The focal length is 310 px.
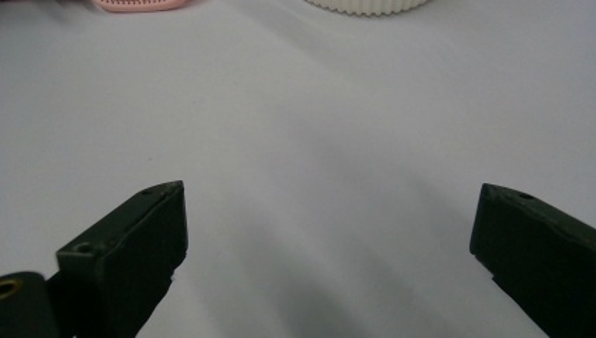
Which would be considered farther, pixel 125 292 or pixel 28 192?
pixel 28 192

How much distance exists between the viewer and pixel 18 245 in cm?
15.7

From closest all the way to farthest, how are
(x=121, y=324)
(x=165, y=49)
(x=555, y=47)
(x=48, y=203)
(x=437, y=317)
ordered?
(x=121, y=324) < (x=437, y=317) < (x=48, y=203) < (x=555, y=47) < (x=165, y=49)

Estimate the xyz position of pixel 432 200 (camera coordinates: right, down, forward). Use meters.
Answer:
(0.066, 0.016, 0.149)

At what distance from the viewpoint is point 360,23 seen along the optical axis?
0.228m

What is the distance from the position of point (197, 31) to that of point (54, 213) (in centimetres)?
16.3

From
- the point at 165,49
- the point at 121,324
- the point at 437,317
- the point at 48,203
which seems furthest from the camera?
the point at 165,49

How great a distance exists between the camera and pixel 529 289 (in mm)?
74

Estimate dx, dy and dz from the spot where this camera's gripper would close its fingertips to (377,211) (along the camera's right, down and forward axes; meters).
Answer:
(0.030, 0.014, 0.036)

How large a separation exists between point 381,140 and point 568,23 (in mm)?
164

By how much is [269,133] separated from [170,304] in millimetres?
101

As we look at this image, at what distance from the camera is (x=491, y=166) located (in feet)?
0.509

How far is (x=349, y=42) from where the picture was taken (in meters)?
0.217

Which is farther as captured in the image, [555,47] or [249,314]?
[555,47]

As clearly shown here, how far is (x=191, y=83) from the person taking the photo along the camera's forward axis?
21.1 centimetres

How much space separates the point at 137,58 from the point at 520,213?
0.841 ft

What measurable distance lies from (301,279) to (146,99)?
0.523 feet

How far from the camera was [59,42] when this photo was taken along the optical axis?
0.255 meters

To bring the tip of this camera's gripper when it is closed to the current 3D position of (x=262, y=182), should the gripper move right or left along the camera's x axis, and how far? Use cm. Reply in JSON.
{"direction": "left", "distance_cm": 2.8}

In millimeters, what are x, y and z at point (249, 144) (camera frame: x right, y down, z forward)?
(-28, -14, 178)

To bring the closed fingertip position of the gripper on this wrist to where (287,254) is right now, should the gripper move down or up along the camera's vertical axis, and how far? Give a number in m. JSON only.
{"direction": "down", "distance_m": 0.033}

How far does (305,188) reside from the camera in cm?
15.9

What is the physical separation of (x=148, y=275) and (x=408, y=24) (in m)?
0.231

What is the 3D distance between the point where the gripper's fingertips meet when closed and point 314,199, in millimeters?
44

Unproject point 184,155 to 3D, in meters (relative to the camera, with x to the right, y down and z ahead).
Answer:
(-0.066, -0.008, 0.178)

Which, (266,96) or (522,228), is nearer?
(522,228)

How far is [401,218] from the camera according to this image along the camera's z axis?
0.477 ft
